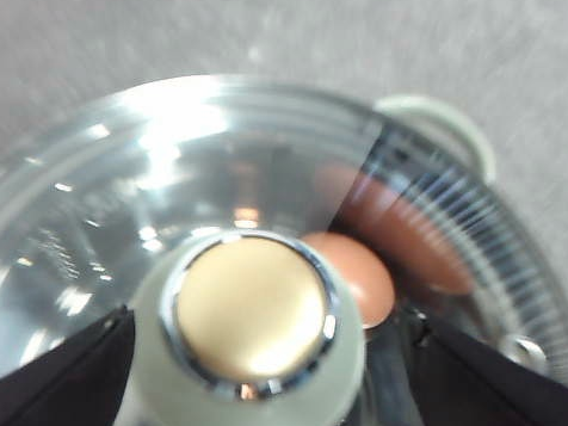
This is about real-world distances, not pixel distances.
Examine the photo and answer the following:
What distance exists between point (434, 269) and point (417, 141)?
58 mm

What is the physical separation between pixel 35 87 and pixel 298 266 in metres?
0.336

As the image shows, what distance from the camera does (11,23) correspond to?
430 millimetres

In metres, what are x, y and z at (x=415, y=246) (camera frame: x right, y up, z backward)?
(0.061, -0.015, -0.252)

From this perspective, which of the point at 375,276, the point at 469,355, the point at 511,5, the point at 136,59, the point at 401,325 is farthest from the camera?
the point at 511,5

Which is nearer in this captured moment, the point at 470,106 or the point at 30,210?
the point at 30,210

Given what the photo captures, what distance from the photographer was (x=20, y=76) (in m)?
0.405

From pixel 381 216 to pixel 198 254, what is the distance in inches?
5.22

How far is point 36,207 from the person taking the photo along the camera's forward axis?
0.219 meters

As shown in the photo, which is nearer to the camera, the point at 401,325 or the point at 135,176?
the point at 401,325

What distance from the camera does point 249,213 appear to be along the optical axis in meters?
0.274

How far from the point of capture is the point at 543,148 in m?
0.418

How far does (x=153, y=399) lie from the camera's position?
0.150 meters

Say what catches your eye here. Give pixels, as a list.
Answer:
- egg [355, 277]

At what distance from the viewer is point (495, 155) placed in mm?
412

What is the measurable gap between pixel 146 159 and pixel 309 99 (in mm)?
79

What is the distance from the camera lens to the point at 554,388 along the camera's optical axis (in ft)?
0.297

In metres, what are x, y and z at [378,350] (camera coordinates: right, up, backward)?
(0.049, -0.072, -0.284)
